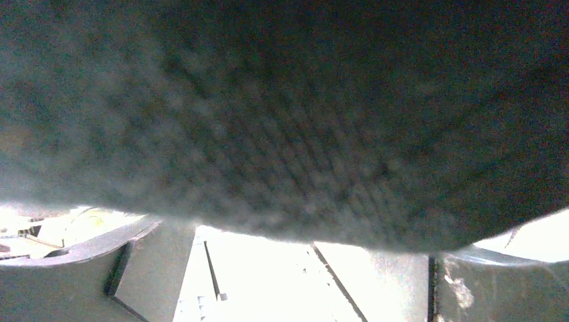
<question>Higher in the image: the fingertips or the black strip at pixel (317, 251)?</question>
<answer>the fingertips</answer>
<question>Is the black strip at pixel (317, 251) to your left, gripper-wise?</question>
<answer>no</answer>
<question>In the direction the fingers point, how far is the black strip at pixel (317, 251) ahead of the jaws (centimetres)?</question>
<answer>8.6 centimetres</answer>
